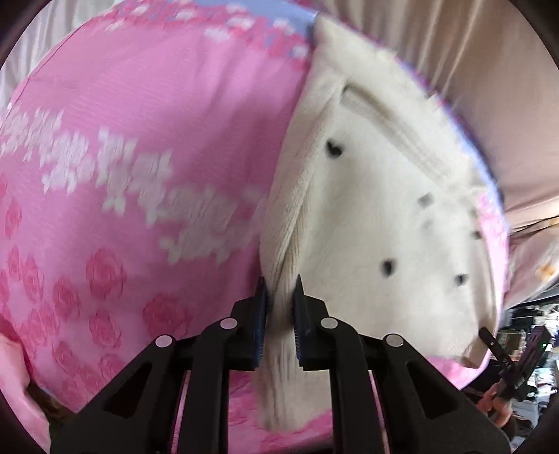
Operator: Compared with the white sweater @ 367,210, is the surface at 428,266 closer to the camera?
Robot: No.
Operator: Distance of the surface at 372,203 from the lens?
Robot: About 19.4cm.
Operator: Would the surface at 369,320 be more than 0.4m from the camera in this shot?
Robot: No.
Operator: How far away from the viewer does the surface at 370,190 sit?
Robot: About 19.5cm.
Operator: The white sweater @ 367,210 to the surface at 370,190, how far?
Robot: About 2.1cm.
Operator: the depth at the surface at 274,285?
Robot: About 10.8cm.
